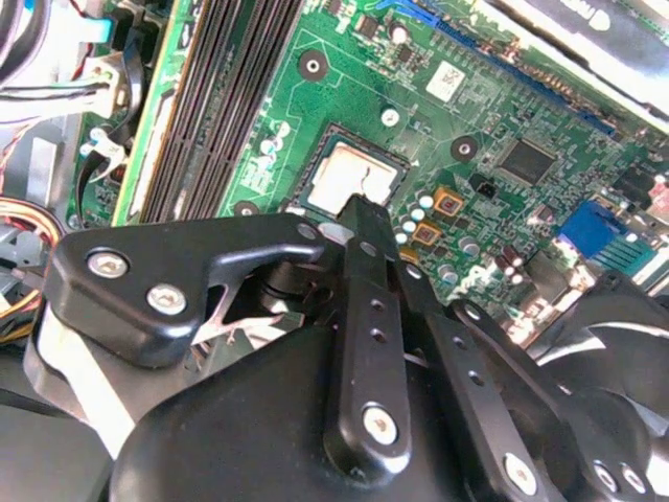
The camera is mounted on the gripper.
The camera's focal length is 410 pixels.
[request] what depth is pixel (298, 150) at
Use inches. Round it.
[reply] Roughly 7 in.
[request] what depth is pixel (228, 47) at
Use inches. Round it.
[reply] Roughly 6 in.
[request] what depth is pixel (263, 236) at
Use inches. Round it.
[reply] Roughly 4 in.
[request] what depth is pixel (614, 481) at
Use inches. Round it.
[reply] Roughly 3 in.
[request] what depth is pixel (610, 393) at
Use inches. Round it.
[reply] Roughly 6 in.
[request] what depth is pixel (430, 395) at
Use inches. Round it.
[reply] Roughly 3 in.
